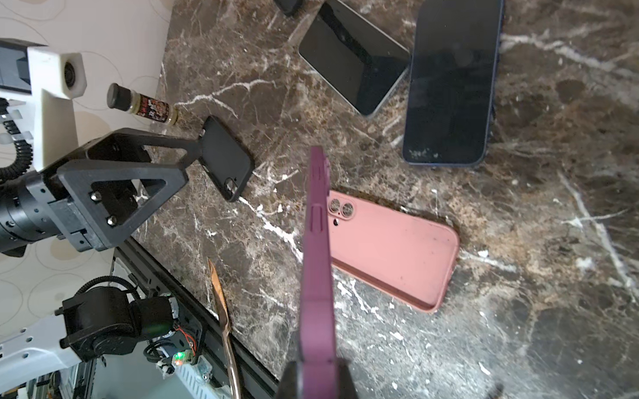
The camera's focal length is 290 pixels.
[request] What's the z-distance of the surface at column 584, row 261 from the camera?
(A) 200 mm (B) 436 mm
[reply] (A)
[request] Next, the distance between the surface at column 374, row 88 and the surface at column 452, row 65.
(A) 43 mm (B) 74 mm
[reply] (B)
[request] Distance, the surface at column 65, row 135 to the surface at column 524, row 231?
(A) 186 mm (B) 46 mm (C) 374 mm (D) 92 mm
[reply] (C)
